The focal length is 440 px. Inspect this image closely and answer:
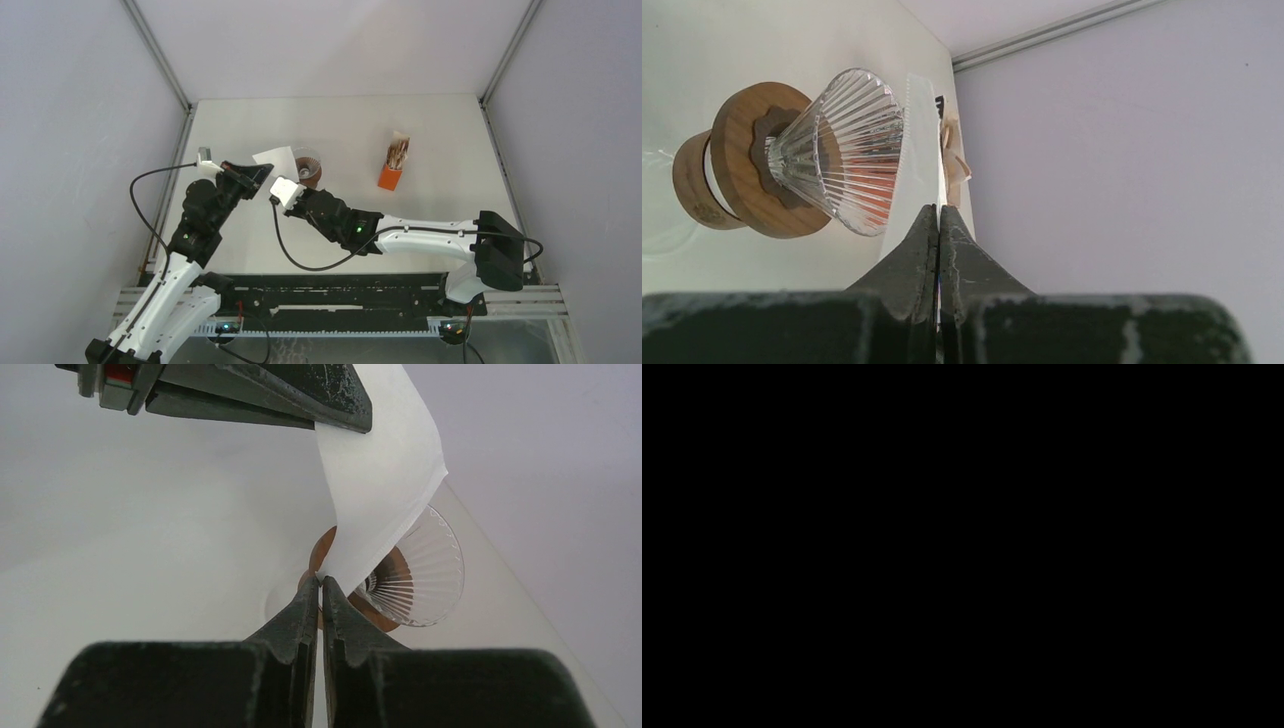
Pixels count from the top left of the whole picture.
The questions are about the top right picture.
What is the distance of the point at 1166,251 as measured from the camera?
81.7cm

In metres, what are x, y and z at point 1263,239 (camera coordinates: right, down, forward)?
(0.507, 0.097, 0.761)

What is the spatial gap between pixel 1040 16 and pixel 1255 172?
50.1 centimetres

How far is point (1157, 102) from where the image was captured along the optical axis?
86.3 centimetres

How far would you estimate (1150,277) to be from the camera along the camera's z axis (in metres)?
0.821

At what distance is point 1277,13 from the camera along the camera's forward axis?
80.4cm

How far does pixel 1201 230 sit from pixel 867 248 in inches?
23.46

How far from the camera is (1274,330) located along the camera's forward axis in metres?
0.736

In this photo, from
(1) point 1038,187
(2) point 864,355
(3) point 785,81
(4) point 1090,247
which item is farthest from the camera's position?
(1) point 1038,187

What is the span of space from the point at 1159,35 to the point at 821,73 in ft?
2.242

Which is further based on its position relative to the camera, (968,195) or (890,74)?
(968,195)

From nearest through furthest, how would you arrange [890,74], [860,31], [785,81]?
[785,81] < [860,31] < [890,74]

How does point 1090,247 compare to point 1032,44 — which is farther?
point 1032,44

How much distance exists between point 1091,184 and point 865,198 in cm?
68.7

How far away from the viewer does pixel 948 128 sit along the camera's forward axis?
0.566 m

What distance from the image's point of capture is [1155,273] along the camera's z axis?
32.22 inches

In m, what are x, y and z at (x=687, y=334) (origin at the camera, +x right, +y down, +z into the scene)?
(-0.020, 0.011, 0.031)

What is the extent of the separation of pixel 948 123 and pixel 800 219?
0.328m

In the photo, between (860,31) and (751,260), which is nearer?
(751,260)

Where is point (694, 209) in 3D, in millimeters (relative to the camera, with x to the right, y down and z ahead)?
(-167, 17, 264)

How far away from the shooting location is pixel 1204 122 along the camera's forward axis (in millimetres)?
825

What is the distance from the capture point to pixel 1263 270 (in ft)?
2.474

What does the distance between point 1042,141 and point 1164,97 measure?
24.9 cm
